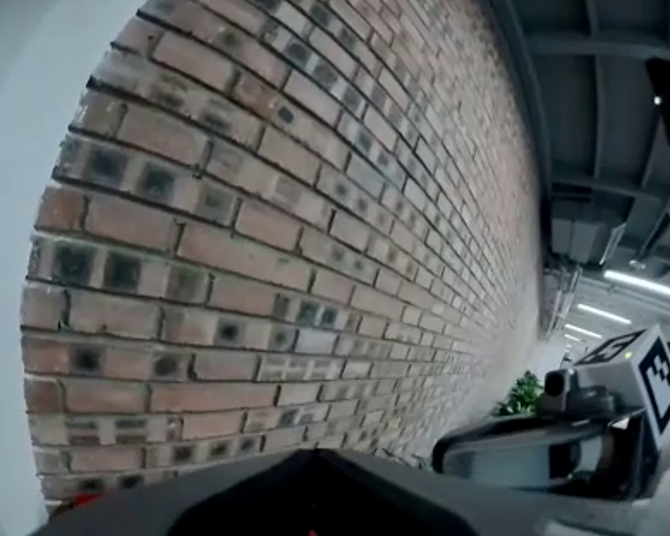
The surface at <316, 246> vs the surface at <437, 177>: is the first one nearer the camera?
yep
Is it the surface at <473, 234> or the surface at <122, 267> that's closer to the camera?
the surface at <122, 267>
Work out how far the surface at <152, 327> is from the camera's viewpoint.
29.8 centimetres
Less than 630 centimetres between the lens and the surface at <524, 301>?
yep
So how far away from us is the surface at <483, 248> in this picture?
118.1 centimetres
